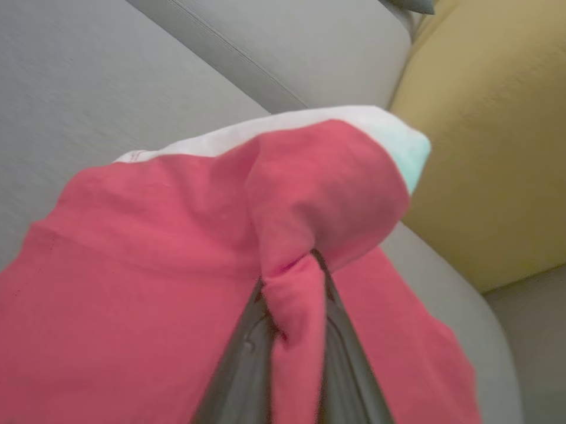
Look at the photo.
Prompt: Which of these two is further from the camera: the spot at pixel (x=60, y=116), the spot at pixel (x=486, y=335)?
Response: The spot at pixel (x=486, y=335)

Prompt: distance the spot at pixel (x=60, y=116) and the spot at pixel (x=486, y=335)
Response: 48.8 cm

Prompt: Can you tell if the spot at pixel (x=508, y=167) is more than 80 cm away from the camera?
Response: Nope

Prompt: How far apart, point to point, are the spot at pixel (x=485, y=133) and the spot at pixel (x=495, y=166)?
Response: 4.5 cm

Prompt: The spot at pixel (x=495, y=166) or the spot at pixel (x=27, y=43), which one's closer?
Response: The spot at pixel (x=27, y=43)

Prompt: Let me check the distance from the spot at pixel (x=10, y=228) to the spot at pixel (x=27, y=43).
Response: 17.5 cm

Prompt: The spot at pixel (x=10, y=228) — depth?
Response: 15.3 cm

